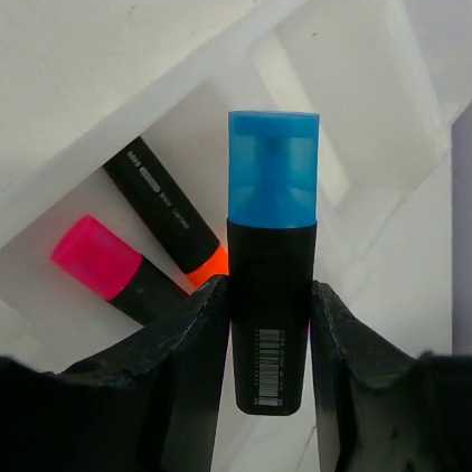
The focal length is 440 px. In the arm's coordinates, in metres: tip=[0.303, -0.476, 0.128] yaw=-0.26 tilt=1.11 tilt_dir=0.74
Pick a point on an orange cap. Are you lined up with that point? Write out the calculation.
Orange cap: at (217, 264)
Spot straight below the gripper: (268, 290)
Offset right in the picture ~ 0.044 m (as if seen from straight overhead; perspective puts the point's pixel left of the landing spot)
Offset up in the picture ~ 0.001 m
Picture right, in the arm's axes = (cos(yaw), sin(yaw)) = (cos(-0.26), sin(-0.26)) = (0.966, -0.257)
Picture up, in the arm's axes = (-sin(yaw), cos(yaw)) = (0.257, 0.966)
Move = offset right * picture right + offset up * picture up = 0.044 * (0.966, -0.257) + 0.001 * (0.257, 0.966) = (0.043, -0.010) m
Goal = tip + move = (0.303, -0.476) + (0.043, -0.010) = (0.346, -0.486) m
Length of the move = sqrt(0.043**2 + (-0.010)**2) = 0.044 m
Lined up (within 0.02 m)? 0.044 >= 0.02, so no
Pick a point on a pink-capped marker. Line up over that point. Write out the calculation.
Pink-capped marker: at (88, 253)
Spot straight below the gripper: (268, 290)
Offset right in the picture ~ -0.023 m
Offset up in the picture ~ 0.009 m
Picture right, in the arm's axes = (cos(yaw), sin(yaw)) = (cos(-0.26), sin(-0.26)) = (0.966, -0.257)
Picture up, in the arm's axes = (-sin(yaw), cos(yaw)) = (0.257, 0.966)
Move = offset right * picture right + offset up * picture up = -0.023 * (0.966, -0.257) + 0.009 * (0.257, 0.966) = (-0.020, 0.015) m
Goal = tip + move = (0.303, -0.476) + (-0.020, 0.015) = (0.283, -0.461) m
Length of the move = sqrt((-0.020)**2 + 0.015**2) = 0.025 m
Lined up already (within 0.02 m)? 0.025 >= 0.02, so no
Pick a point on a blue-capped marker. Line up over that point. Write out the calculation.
Blue-capped marker: at (272, 144)
Spot straight below the gripper: (268, 290)
Offset right in the picture ~ -0.019 m
Offset up in the picture ~ 0.044 m
Picture right, in the arm's axes = (cos(yaw), sin(yaw)) = (cos(-0.26), sin(-0.26)) = (0.966, -0.257)
Picture up, in the arm's axes = (-sin(yaw), cos(yaw)) = (0.257, 0.966)
Move = offset right * picture right + offset up * picture up = -0.019 * (0.966, -0.257) + 0.044 * (0.257, 0.966) = (-0.007, 0.047) m
Goal = tip + move = (0.303, -0.476) + (-0.007, 0.047) = (0.296, -0.429) m
Length of the move = sqrt((-0.007)**2 + 0.047**2) = 0.048 m
Lined up already (within 0.02 m)? 0.048 >= 0.02, so no
